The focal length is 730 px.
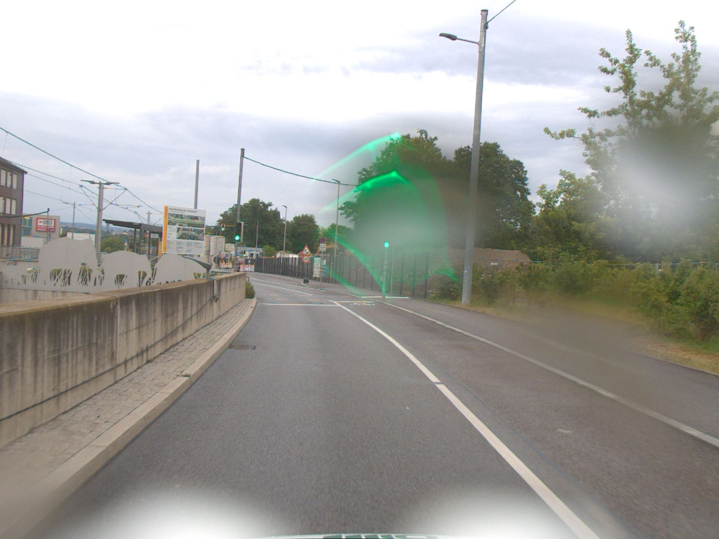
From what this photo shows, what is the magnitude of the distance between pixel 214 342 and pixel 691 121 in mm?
29491

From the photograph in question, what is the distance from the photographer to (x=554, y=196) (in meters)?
35.5

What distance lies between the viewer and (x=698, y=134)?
110 feet

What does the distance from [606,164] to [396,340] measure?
69.3 ft

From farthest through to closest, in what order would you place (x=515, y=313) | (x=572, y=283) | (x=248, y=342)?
(x=515, y=313), (x=572, y=283), (x=248, y=342)

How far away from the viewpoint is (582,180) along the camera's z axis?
105 feet

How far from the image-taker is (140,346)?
29.9 feet

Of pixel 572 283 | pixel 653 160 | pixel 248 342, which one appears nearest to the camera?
pixel 248 342

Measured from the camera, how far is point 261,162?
33.8 meters

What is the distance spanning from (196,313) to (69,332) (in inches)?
296

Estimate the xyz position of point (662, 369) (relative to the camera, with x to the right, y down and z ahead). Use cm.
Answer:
(464, 146, 1124)

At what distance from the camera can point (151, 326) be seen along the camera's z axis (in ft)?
32.0

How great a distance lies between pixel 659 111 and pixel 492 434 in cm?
3104

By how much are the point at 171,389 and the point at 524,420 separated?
3.81m

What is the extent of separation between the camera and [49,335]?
5.92 meters

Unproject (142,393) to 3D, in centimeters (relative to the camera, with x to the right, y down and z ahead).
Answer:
(-230, 125, 765)

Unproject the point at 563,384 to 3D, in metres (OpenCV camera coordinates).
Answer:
(2.75, 1.47, 9.86)

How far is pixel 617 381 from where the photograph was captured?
9.85m

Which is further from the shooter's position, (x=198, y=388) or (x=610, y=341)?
(x=610, y=341)

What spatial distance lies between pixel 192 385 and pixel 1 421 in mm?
3851

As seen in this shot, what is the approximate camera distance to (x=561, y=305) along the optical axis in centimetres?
2301

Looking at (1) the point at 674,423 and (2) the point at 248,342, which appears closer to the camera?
(1) the point at 674,423

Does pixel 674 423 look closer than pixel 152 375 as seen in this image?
Yes
